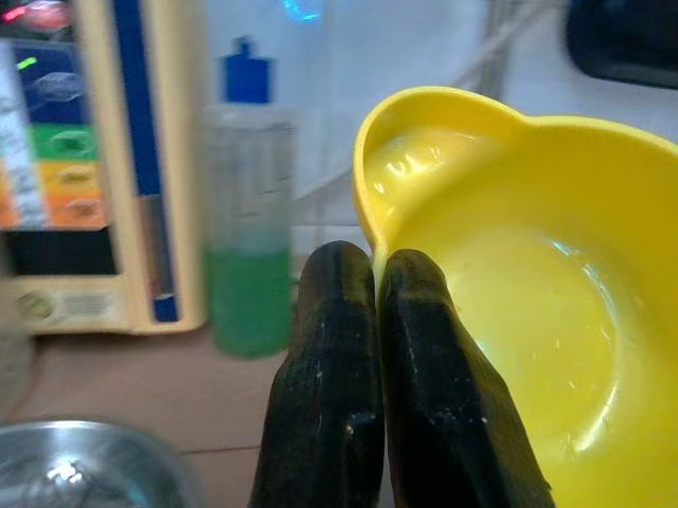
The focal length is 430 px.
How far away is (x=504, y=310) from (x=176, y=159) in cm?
19.5

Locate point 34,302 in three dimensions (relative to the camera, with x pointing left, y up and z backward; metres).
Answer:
(0.188, -0.031, -0.259)

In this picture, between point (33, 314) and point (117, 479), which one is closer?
point (117, 479)

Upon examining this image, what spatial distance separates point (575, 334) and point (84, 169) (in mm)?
252

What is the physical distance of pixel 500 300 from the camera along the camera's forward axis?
0.466 ft

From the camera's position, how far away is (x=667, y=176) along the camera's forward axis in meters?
0.119

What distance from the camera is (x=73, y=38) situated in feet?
0.694

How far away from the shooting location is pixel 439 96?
12.0cm

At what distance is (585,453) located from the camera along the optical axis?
12.9 cm

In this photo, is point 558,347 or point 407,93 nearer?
point 407,93

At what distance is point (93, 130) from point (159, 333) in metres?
0.153

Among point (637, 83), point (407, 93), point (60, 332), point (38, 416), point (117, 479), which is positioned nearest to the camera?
point (407, 93)

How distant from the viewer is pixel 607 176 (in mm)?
128

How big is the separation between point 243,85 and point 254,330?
0.158m

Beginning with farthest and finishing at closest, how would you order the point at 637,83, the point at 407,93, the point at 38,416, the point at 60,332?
the point at 637,83, the point at 60,332, the point at 38,416, the point at 407,93

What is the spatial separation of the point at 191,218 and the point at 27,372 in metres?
0.134

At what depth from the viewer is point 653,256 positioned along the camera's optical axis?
5.21 inches

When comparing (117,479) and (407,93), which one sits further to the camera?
(117,479)

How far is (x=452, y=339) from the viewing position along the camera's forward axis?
0.065 metres

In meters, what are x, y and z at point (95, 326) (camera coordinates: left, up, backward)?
(0.159, -0.048, -0.273)

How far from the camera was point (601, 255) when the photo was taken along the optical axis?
5.62 inches

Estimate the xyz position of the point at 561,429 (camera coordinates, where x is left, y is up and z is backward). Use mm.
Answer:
(-70, -56, -132)

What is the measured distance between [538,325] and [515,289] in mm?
14
